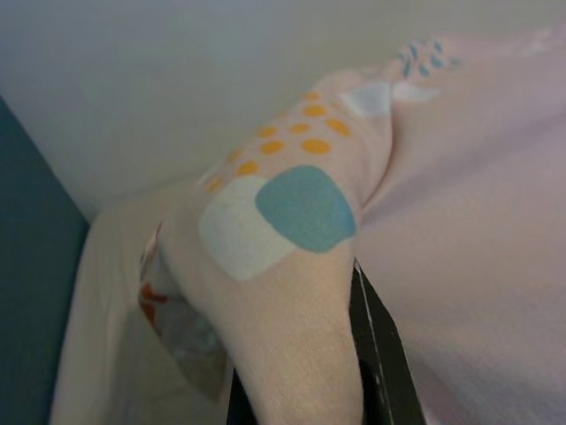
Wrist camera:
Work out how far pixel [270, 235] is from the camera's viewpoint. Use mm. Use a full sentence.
Along the camera's viewing axis, pixel [270, 235] is 72 mm out.

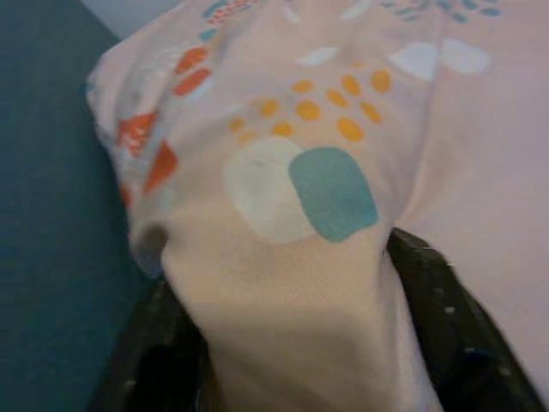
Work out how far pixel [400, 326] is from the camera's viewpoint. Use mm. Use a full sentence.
Along the camera's viewing axis, pixel [400, 326] is 69 mm out.

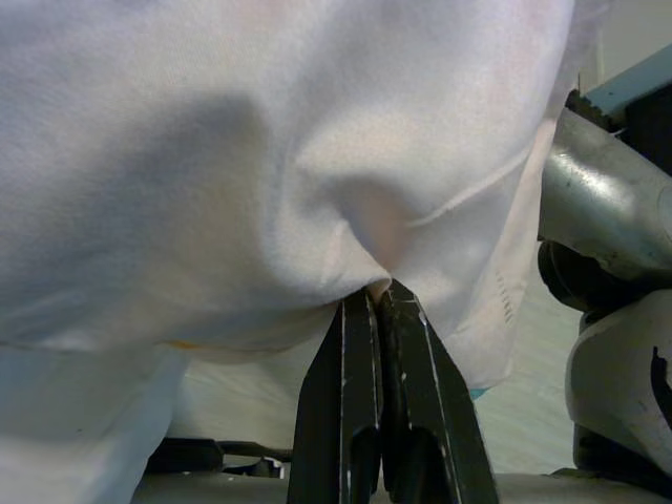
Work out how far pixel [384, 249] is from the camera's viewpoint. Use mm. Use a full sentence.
Along the camera's viewing axis, pixel [384, 249] is 91 mm out.

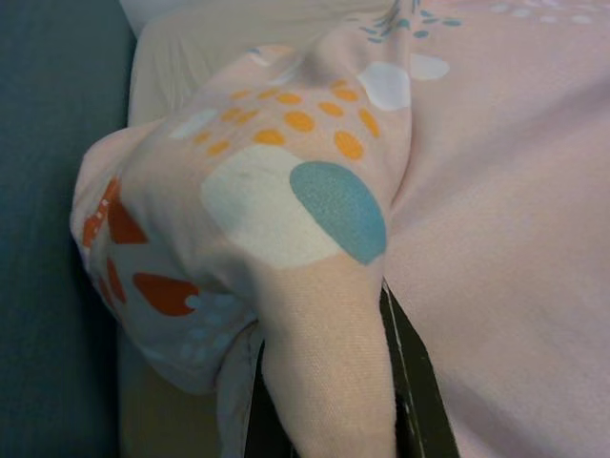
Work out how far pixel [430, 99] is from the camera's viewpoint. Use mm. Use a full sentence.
Along the camera's viewing axis, pixel [430, 99] is 125 mm out.

